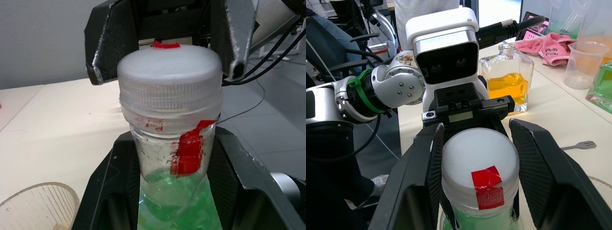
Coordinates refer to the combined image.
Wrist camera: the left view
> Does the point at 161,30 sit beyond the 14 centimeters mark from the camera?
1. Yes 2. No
2. No
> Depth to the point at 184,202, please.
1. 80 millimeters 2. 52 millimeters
1. 80 millimeters
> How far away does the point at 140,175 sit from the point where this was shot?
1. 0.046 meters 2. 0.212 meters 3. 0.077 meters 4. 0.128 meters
3. 0.077 meters
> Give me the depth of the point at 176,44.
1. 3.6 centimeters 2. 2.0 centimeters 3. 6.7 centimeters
3. 6.7 centimeters
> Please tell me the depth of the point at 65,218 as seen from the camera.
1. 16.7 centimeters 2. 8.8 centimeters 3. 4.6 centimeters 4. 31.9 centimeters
1. 16.7 centimeters
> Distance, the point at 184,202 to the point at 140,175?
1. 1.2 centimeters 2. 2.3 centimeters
2. 2.3 centimeters
